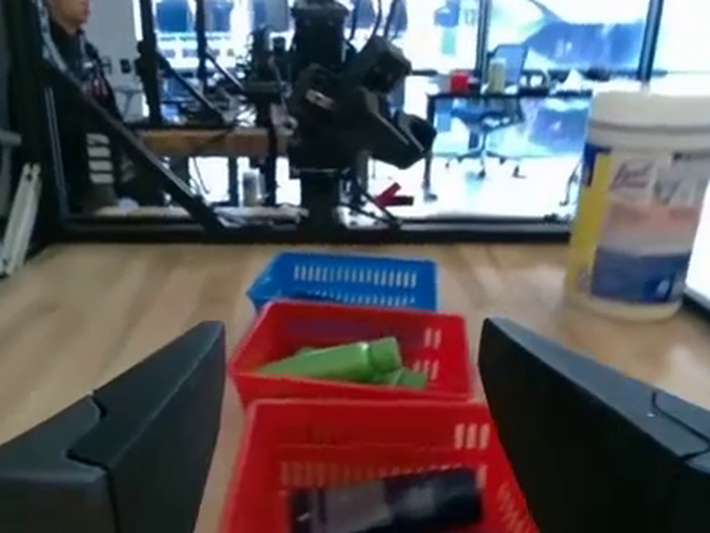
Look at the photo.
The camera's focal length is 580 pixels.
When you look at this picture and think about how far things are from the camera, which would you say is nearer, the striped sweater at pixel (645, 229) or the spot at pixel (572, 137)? no striped sweater in this image
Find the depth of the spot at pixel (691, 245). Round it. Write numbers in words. fifty-five centimetres
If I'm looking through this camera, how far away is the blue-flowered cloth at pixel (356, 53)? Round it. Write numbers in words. no blue-flowered cloth visible
